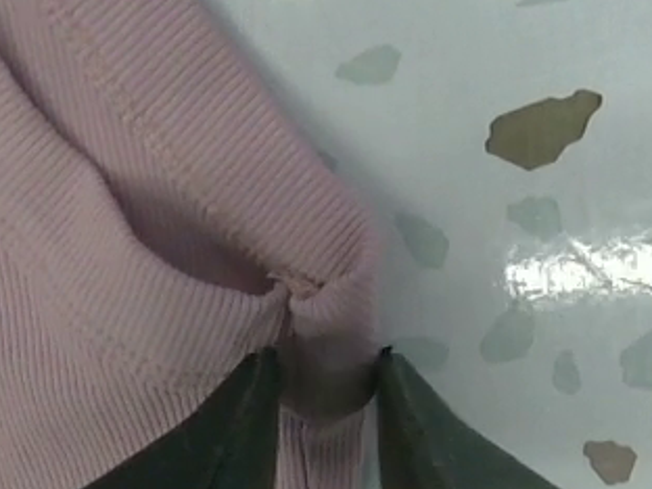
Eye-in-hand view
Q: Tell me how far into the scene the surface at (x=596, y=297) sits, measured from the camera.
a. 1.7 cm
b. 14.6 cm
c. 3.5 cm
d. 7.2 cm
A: b.
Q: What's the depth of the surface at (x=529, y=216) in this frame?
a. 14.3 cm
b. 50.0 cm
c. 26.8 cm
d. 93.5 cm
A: a.
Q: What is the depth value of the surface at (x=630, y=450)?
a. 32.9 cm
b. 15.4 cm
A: b.
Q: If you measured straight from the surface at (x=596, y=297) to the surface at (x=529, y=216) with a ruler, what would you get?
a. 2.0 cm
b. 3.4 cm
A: a.
